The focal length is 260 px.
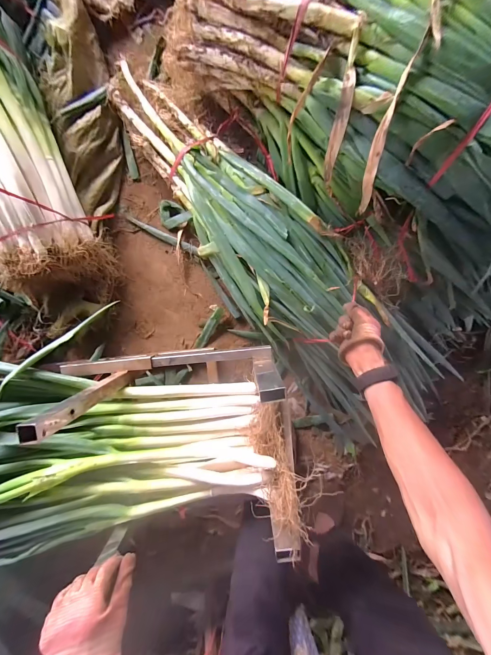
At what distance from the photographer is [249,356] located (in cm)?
54.8

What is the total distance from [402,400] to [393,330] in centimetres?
23.0

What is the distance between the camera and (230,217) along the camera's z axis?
0.57 m

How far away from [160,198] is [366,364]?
2.095ft

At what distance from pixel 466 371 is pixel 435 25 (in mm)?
713

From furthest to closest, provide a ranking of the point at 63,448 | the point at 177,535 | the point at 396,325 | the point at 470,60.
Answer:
the point at 177,535, the point at 396,325, the point at 63,448, the point at 470,60

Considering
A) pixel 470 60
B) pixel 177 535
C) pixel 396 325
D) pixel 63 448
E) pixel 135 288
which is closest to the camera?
pixel 470 60

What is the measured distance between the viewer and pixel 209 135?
0.58 m

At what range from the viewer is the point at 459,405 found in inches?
27.73

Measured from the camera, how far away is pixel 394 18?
14.60 inches

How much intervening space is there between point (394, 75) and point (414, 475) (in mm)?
565

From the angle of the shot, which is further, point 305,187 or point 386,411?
point 305,187

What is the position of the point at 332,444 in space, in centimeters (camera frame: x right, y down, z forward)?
(24.7, 33.1, 72.8)

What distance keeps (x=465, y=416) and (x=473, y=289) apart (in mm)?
376

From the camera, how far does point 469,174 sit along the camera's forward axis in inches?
16.56

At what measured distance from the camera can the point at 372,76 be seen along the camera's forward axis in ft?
1.35

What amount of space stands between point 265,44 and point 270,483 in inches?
30.38

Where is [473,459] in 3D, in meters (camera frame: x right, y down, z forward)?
(0.621, 0.360, 0.700)

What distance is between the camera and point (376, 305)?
0.55 m

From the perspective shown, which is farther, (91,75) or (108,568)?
(91,75)

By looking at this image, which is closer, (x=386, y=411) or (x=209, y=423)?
(x=386, y=411)

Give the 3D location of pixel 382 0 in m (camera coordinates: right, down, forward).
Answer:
(0.202, -0.480, 0.379)

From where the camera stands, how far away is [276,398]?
0.38 m
